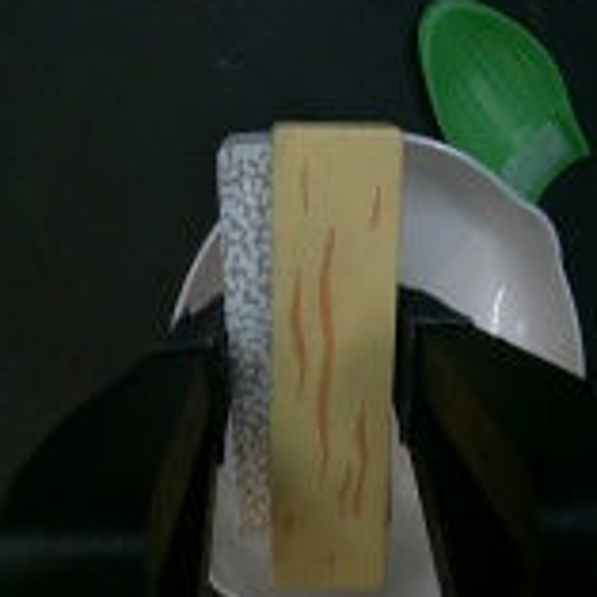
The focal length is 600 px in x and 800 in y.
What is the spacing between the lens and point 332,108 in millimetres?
222

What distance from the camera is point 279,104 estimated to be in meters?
0.223

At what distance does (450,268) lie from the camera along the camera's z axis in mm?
222

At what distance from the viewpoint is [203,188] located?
0.751 ft

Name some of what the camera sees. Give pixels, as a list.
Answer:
- white dish (488, 298)
